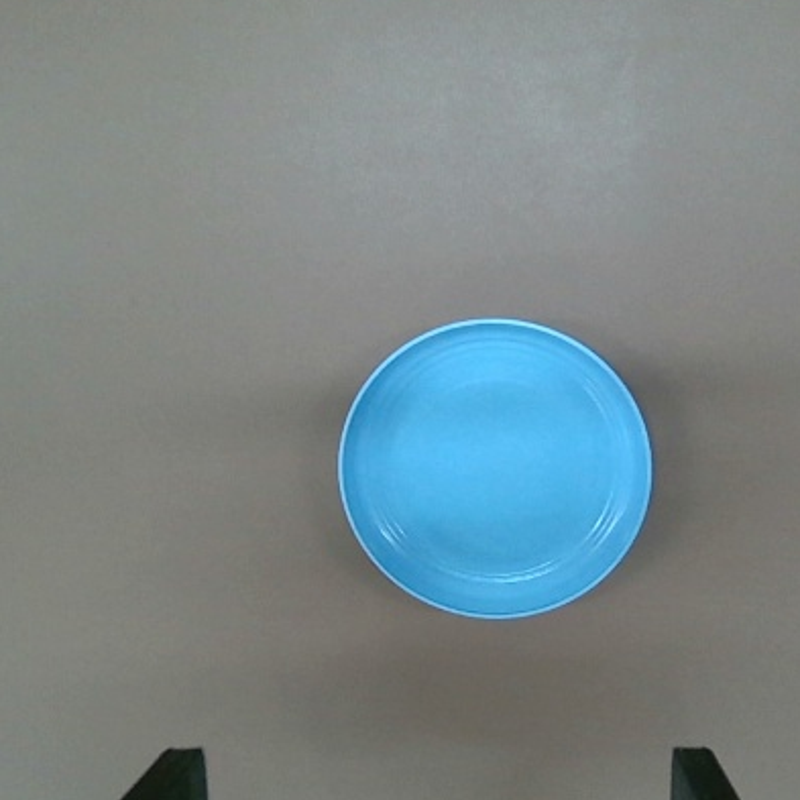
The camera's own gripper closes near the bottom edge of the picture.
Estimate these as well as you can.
In which lateral direction, left or right, does the blue plate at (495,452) sit relative to the gripper?
Answer: right
Moving forward 8in along where it's aimed, does the hand stay short of the blue plate? (Y/N)
Answer: Y
In the gripper's frame, what's the up/down move from the current aim to the blue plate (inches)?
Answer: 1.6in up
